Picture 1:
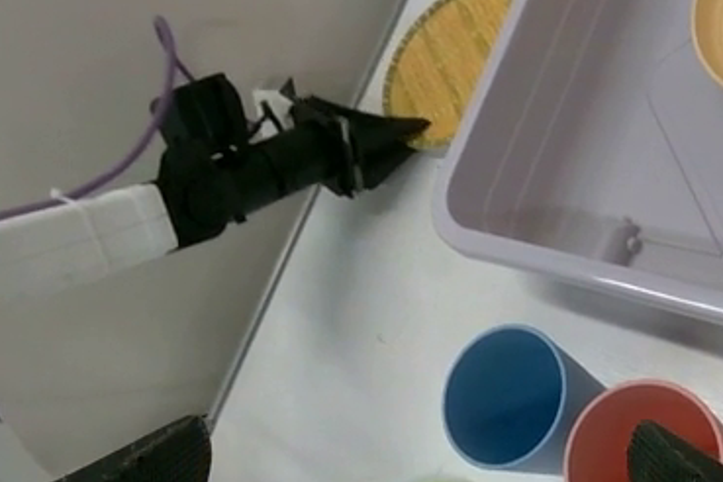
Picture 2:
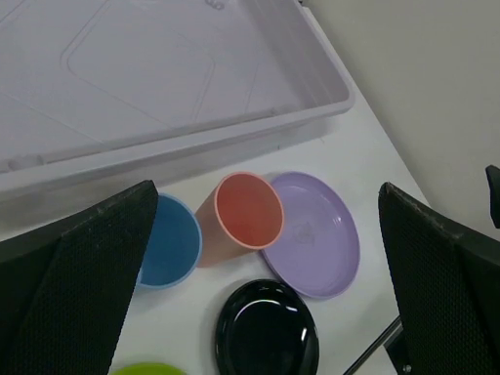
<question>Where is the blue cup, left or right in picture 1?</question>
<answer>right</answer>
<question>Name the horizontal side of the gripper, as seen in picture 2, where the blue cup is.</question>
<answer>left</answer>
